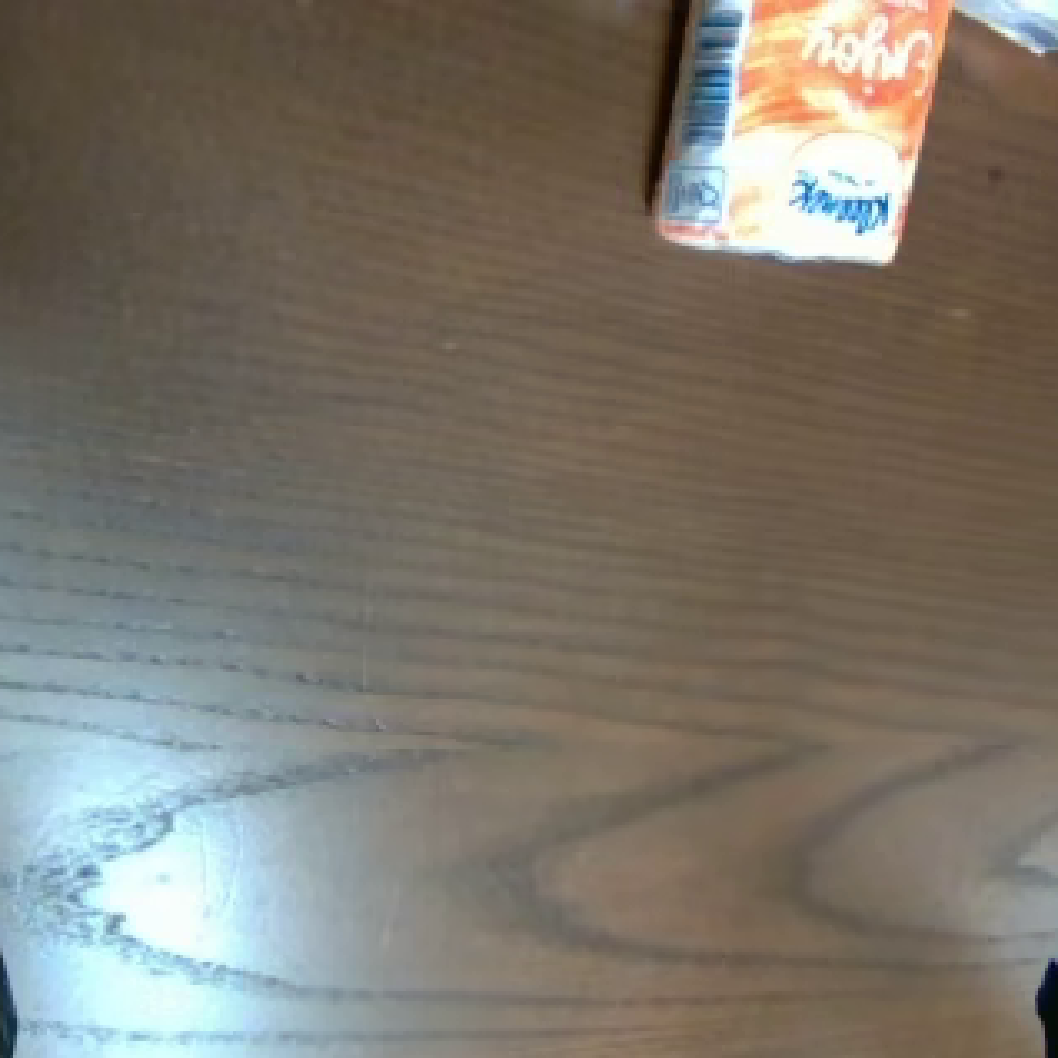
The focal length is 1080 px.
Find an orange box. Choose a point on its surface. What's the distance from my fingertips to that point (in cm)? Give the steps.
Where the fingertips would meet: pixel (504, 984), depth ≈ 9.5 cm
Orange box: pixel (810, 71), depth ≈ 22.0 cm
Ahead = object depth - fingertip depth = 22.0 - 9.5 = 12.5 cm
Right of the fingertips ≈ 6.1 cm
Down from the fingertips ≈ -14.3 cm
Total distance = √(ahead² + right² + down²) = √(12.5² + 6.1² + (-14.3)²) = 19.9 cm
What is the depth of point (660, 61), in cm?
24.2
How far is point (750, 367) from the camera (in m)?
0.277
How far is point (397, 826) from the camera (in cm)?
27.8
